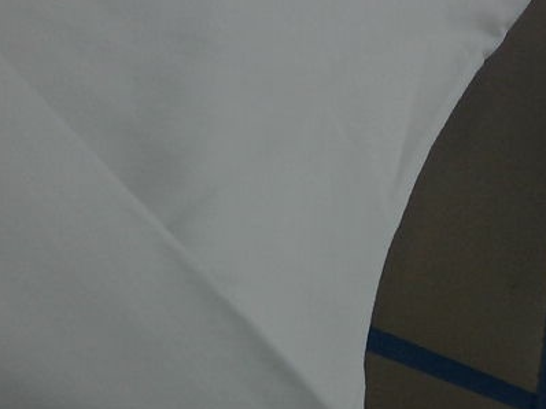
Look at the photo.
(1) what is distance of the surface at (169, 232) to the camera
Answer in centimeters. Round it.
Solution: 20
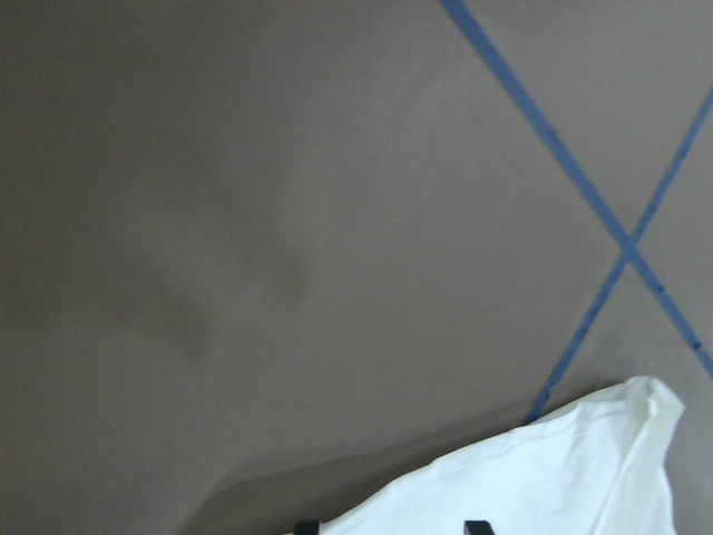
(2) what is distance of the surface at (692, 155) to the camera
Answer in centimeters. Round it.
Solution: 34
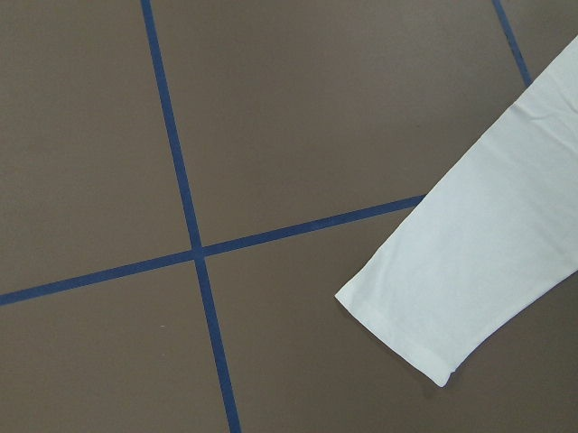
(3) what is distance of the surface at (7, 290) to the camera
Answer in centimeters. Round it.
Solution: 39
